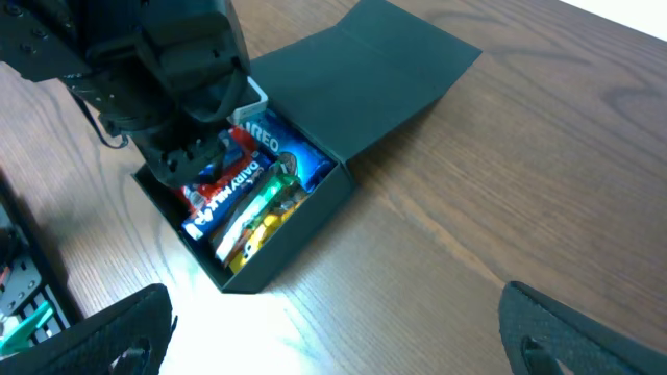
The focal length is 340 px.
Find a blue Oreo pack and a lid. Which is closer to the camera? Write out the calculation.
Blue Oreo pack: pixel (306, 161), depth ≈ 36.0 cm
Lid: pixel (350, 79), depth ≈ 42.9 cm
Compare the depths: 36.0 < 42.9
Closer to the camera: blue Oreo pack
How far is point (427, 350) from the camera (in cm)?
34.6
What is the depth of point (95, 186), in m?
0.528
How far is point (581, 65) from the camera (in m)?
0.400
